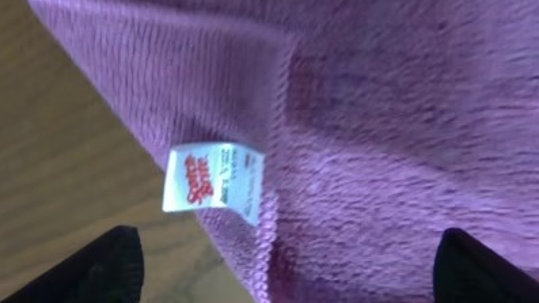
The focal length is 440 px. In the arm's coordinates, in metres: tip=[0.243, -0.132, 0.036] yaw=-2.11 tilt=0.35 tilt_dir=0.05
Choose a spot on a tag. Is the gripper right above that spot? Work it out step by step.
Tag: at (213, 169)
Going straight down, the gripper lands at: (310, 177)
Error right in the image ≈ -0.027 m
Error up in the image ≈ 0.005 m
Image right, in the arm's axes = (cos(yaw), sin(yaw)) = (cos(-2.11), sin(-2.11)) = (-0.513, -0.858)
Image up, in the arm's axes = (-sin(yaw), cos(yaw)) = (0.858, -0.513)
Move = error right × image right + error up × image up = -0.027 × (-0.513, -0.858) + 0.005 × (0.858, -0.513) = (0.018, 0.021) m
Goal = tip + move = (0.243, -0.132) + (0.018, 0.021) = (0.261, -0.111) m
Distance to move = √(0.018² + 0.021²) = 0.028 m
Lined up (within 0.02 m)? 0.028 ≥ 0.02, so no
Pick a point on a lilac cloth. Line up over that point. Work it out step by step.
Lilac cloth: at (418, 18)
Going straight down, the gripper lands at: (310, 177)
Error right in the image ≈ 0.031 m
Error up in the image ≈ 0.050 m
Image right, in the arm's axes = (cos(yaw), sin(yaw)) = (cos(-2.11), sin(-2.11)) = (-0.513, -0.858)
Image up, in the arm's axes = (-sin(yaw), cos(yaw)) = (0.858, -0.513)
Move = error right × image right + error up × image up = 0.031 × (-0.513, -0.858) + 0.050 × (0.858, -0.513) = (0.027, -0.052) m
Goal = tip + move = (0.243, -0.132) + (0.027, -0.052) = (0.270, -0.184) m
Distance to move = √(0.027² + (-0.052)²) = 0.059 m
Lined up before the move (within 0.02 m)? 0.059 ≥ 0.02, so no
